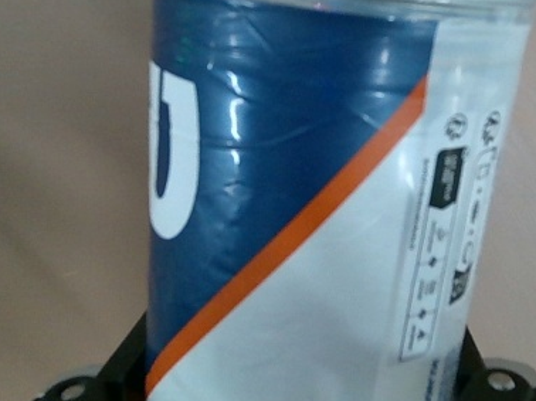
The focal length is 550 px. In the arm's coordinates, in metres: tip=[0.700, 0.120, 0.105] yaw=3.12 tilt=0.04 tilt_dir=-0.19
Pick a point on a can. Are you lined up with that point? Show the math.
Can: at (322, 218)
Spot straight below the gripper: (323, 221)
Gap right in the image ≈ 0.011 m
Gap up in the image ≈ 0.049 m
Image right, in the arm's axes = (cos(yaw), sin(yaw)) = (cos(3.12), sin(3.12)) = (-1.000, 0.022)
Image up, in the arm's axes = (-sin(yaw), cos(yaw)) = (-0.022, -1.000)
Move = gap right × image right + gap up × image up = 0.011 × (-1.000, 0.022) + 0.049 × (-0.022, -1.000) = (-0.012, -0.049) m
New position = tip + move = (0.700, 0.120) + (-0.012, -0.049) = (0.688, 0.071) m
Distance to move = √((-0.012)² + (-0.049)²) = 0.050 m
Lined up (within 0.02 m)? 0.050 ≥ 0.02, so no
